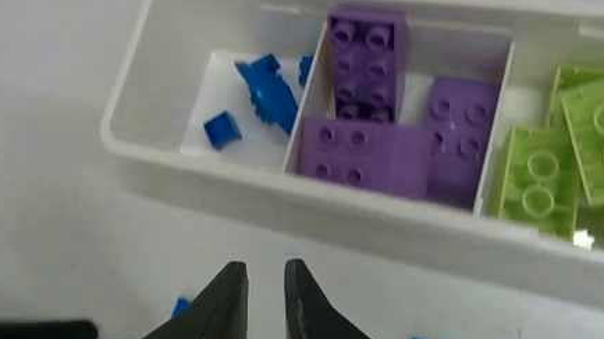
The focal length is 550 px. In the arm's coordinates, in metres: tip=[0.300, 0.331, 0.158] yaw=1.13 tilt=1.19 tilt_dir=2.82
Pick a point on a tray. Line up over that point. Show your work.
Tray: pixel (255, 177)
Going straight down, the gripper lands at: (356, 316)
Offset right in the picture ~ -0.028 m
Offset up in the picture ~ 0.053 m
Picture right, in the arm's axes = (cos(yaw), sin(yaw)) = (cos(1.13), sin(1.13)) = (0.427, 0.904)
Picture up, in the arm's axes = (-sin(yaw), cos(yaw)) = (-0.904, 0.427)
Move = offset right * picture right + offset up * picture up = -0.028 * (0.427, 0.904) + 0.053 * (-0.904, 0.427) = (-0.060, -0.003) m
Target = tip + move = (0.300, 0.331) + (-0.060, -0.003) = (0.240, 0.328) m
Distance to move = sqrt((-0.060)**2 + (-0.003)**2) = 0.060 m
Already lined up (within 0.02 m)? 0.060 >= 0.02, so no
